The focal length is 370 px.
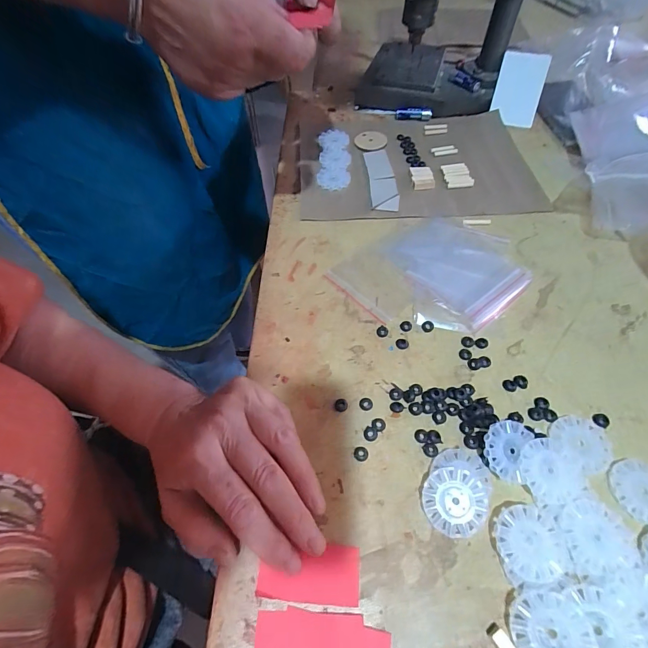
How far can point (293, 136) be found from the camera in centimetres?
48.7

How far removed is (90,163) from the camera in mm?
341

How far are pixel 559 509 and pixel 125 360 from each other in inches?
13.23

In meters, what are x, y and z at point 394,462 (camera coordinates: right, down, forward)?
(0.049, 0.096, 0.256)

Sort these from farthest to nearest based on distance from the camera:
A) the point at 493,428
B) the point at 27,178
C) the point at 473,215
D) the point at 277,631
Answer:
the point at 473,215 → the point at 27,178 → the point at 493,428 → the point at 277,631

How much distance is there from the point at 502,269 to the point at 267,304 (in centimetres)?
22.5

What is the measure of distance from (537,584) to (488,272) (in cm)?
24.1

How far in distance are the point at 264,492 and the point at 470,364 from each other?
0.187 metres

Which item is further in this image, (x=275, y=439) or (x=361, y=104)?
(x=361, y=104)

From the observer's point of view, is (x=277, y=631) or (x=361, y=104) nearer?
(x=277, y=631)

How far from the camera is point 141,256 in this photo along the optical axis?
16.71 inches

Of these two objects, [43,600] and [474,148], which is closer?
[43,600]

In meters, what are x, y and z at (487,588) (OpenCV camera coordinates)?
(0.096, 0.155, 0.216)

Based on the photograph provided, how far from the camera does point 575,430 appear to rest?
0.263 m

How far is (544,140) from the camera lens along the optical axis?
489 millimetres

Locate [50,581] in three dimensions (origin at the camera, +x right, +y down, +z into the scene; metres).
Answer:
(-0.169, 0.159, 0.231)

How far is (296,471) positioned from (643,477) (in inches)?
9.16

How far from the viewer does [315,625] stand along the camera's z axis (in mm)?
208

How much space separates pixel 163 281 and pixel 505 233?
40.1 centimetres

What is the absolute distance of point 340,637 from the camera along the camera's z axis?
0.672ft

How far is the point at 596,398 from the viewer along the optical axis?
27.9 centimetres

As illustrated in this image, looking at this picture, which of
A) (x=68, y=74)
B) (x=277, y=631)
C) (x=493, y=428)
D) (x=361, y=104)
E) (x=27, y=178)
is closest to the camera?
(x=277, y=631)

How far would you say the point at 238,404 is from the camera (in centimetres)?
24.1
